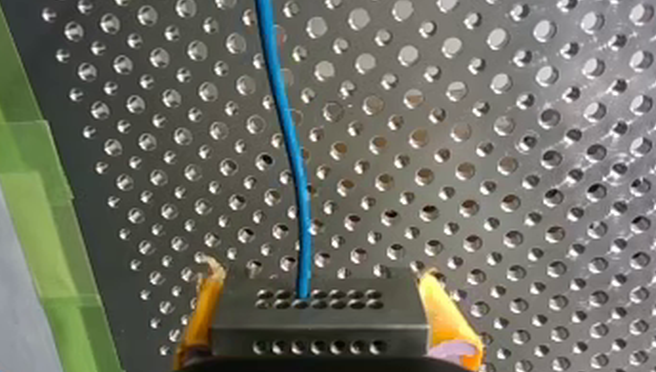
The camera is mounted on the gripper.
(1) Distance of the spot at pixel column 222, row 124 from the lens? Tell me briefly.
Solution: 29.7 centimeters from the camera.
(2) Between the spot at pixel column 473, row 357 and the spot at pixel column 451, row 107, which is nearer the lens? Tell me briefly.
Solution: The spot at pixel column 473, row 357, I think.
(3) Give me the depth of the spot at pixel column 475, row 283. Answer in a sentence.
Solution: The spot at pixel column 475, row 283 sits about 31.1 centimeters away.
(4) Could you tell me how far apart the spot at pixel column 613, row 107 and the spot at pixel column 475, row 283 really are? Tell me briefly.
Solution: Just about 10.9 centimeters.
